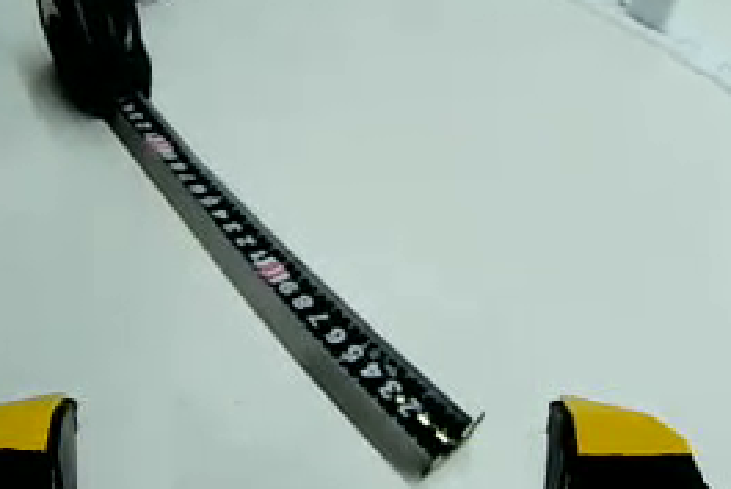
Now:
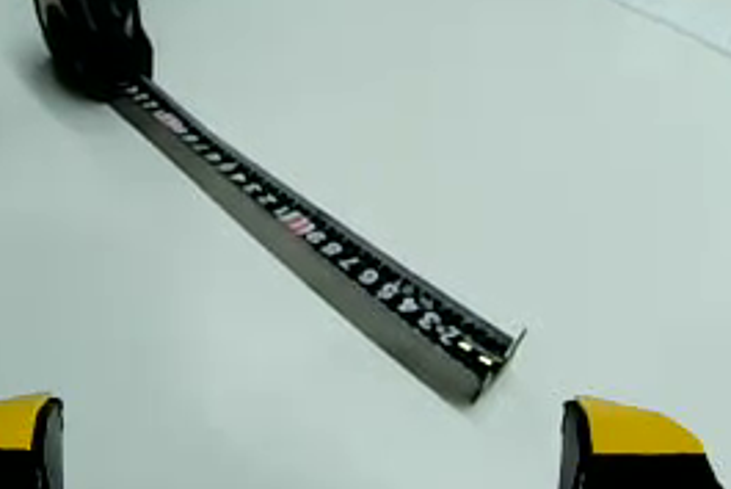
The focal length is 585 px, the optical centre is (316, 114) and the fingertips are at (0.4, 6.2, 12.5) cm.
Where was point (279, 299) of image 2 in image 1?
[252, 342]
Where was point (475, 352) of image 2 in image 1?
[432, 428]
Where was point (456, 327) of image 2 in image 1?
[417, 399]
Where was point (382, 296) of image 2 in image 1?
[345, 359]
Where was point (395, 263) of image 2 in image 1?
[364, 325]
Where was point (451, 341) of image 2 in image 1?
[409, 413]
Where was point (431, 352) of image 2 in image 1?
[388, 424]
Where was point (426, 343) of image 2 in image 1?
[383, 415]
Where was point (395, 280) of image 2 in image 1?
[362, 342]
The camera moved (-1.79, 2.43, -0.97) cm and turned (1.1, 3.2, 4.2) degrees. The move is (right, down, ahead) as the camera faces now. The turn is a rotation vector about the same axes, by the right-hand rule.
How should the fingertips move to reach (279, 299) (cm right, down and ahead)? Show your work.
In image 1: (252, 342)
Lens distortion: too large to triangulate
Depth by eye ≈ 21.8 cm
Right of the camera ≈ -1.4 cm
Down from the camera ≈ 7.2 cm
Offset = (right, down, depth) - fingertips = (-1.4, 7.2, 21.8) - (0.4, 6.2, 12.5) = (-1.8, 1.0, 9.3) cm
Would closing now pinch that exact spot? no
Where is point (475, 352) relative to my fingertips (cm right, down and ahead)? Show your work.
In image 1: (432, 428)
Lens distortion: too large to triangulate
Depth by eye ≈ 18.5 cm
Right of the camera ≈ 5.5 cm
Down from the camera ≈ 8.2 cm
Offset = (right, down, depth) - fingertips = (5.5, 8.2, 18.5) - (0.4, 6.2, 12.5) = (5.1, 2.0, 6.0) cm
Would closing now pinch that exact spot? no
